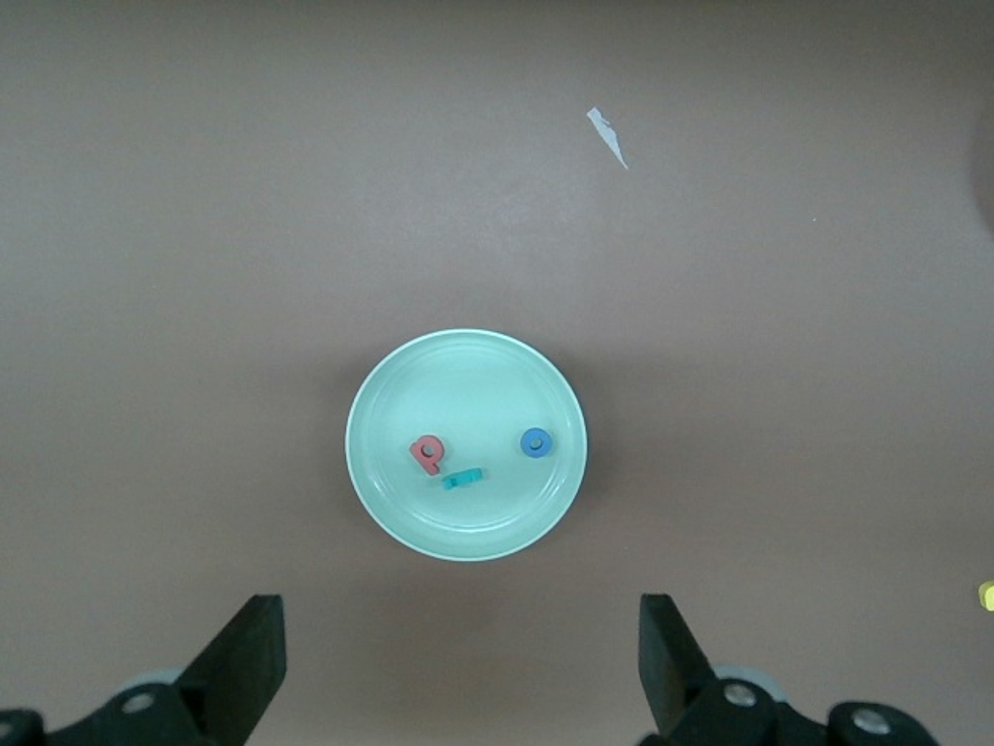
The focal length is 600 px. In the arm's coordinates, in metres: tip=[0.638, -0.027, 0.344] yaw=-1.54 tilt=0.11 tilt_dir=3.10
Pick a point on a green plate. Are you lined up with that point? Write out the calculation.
Green plate: pixel (468, 387)
Going straight down, the gripper lands at: (492, 373)
Error right in the image ≈ -0.020 m
Error up in the image ≈ -0.011 m
Image right, in the arm's axes = (cos(yaw), sin(yaw)) = (cos(-1.54), sin(-1.54)) = (0.031, -1.000)
Image up, in the arm's axes = (-sin(yaw), cos(yaw)) = (1.000, 0.031)
Move = error right · image right + error up · image up = -0.020 · (0.031, -1.000) + (-0.011) · (1.000, 0.031) = (-0.012, 0.020) m
New position = tip + move = (0.638, -0.027) + (-0.012, 0.020) = (0.626, -0.007) m
Distance to move = √((-0.012)² + 0.020²) = 0.023 m
Lined up (within 0.02 m)? 0.023 ≥ 0.02, so no
